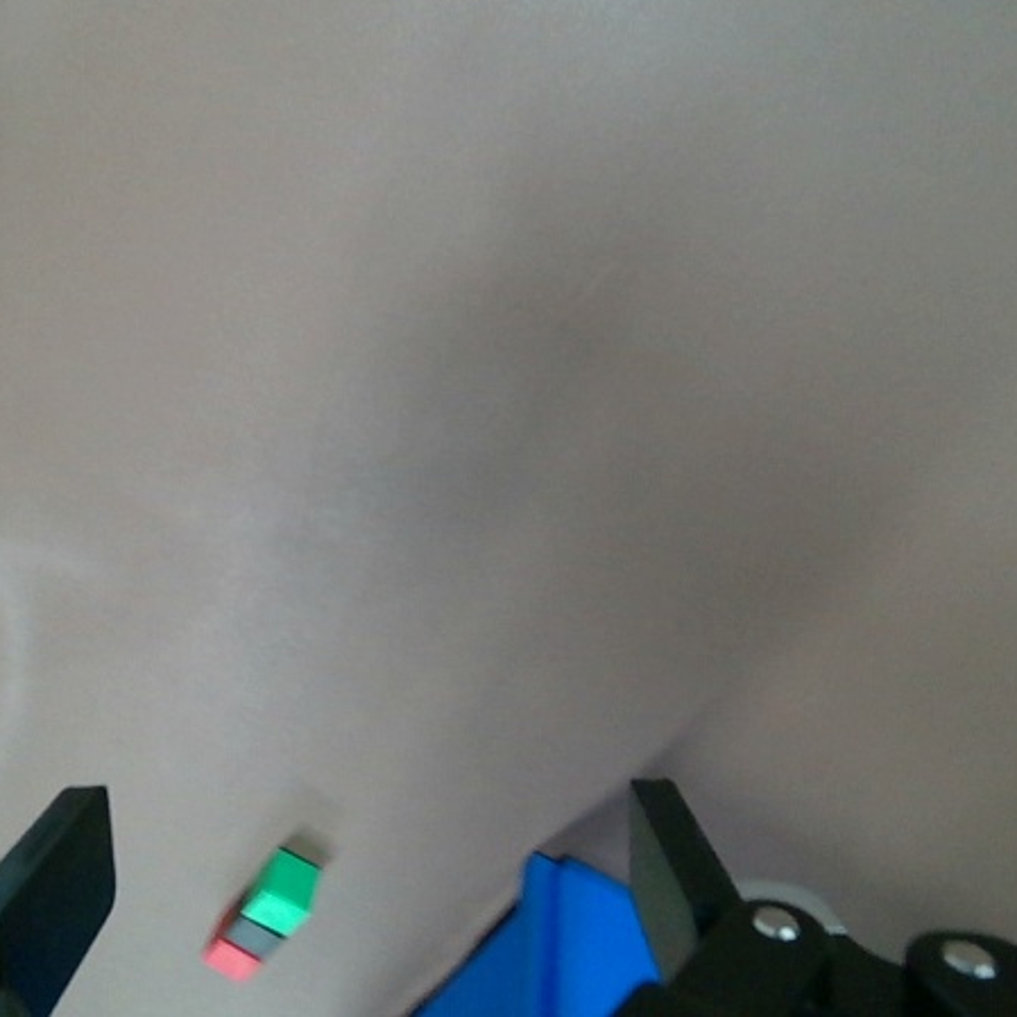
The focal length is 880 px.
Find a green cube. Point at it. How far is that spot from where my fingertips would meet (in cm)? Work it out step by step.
Where the fingertips would meet: at (371, 796), depth ≈ 16.4 cm
Green cube: at (279, 898), depth ≈ 59.9 cm
Forward = object depth - fingertip depth = 59.9 - 16.4 = 43.5 cm
Right of the fingertips ≈ -9.2 cm
Down from the fingertips ≈ 23.0 cm
Total distance = √(forward² + right² + down²) = √(43.5² + (-9.2)² + 23.0²) = 50.1 cm
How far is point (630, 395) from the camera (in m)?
0.44
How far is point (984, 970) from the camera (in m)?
0.09
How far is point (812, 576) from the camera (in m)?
0.47
